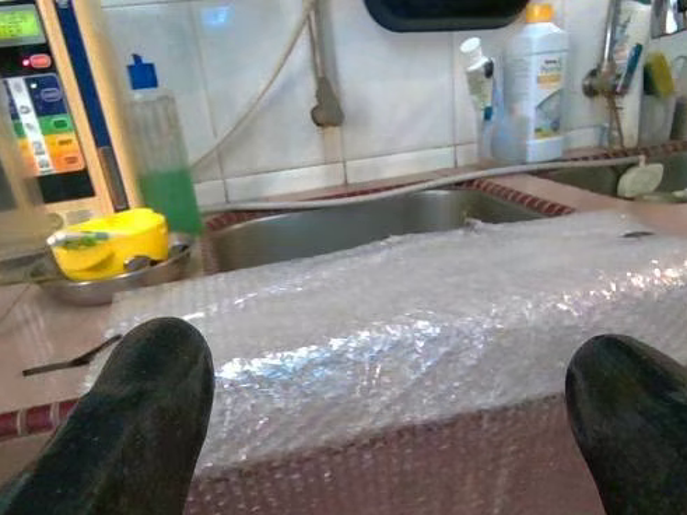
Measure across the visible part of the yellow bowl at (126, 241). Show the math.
Physical size ≈ 10.5 cm
Endpoints: (56, 260), (167, 231)
Size in pixels = √((167 - 56)² + (260 - 231)²) = 115 px
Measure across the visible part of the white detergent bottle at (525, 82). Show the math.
Physical size ≈ 8.8 cm
Endpoints: (505, 82), (563, 82)
Size in pixels = 563 - 505 = 58 px
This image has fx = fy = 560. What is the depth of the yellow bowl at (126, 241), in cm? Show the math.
Distance from the camera = focal length × physical size / size in pixels = 560 × 10.5 / 115 = 51.1 cm
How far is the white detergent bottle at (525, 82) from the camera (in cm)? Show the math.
Distance from the camera = focal length × physical size / size in pixels = 560 × 8.8 / 58 = 85.0 cm
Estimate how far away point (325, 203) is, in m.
0.832
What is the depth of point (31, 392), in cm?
38.4
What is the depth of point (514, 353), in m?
0.395
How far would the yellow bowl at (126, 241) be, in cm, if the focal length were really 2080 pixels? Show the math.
Distance from the camera = focal length × physical size / size in pixels = 2080 × 10.5 / 115 = 189.9 cm
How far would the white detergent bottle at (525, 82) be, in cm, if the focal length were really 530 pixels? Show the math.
Distance from the camera = focal length × physical size / size in pixels = 530 × 8.8 / 58 = 80.4 cm
